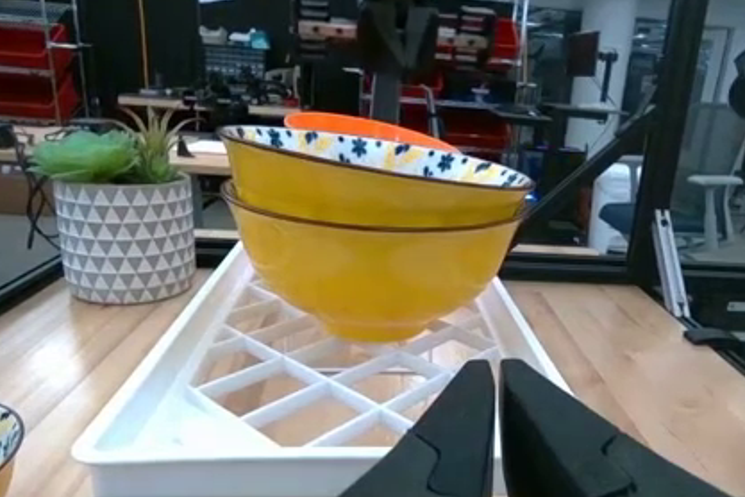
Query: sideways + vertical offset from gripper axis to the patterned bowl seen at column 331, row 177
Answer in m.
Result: left 0.046 meters / up 0.027 meters
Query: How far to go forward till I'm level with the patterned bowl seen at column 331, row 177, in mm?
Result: 82 millimeters
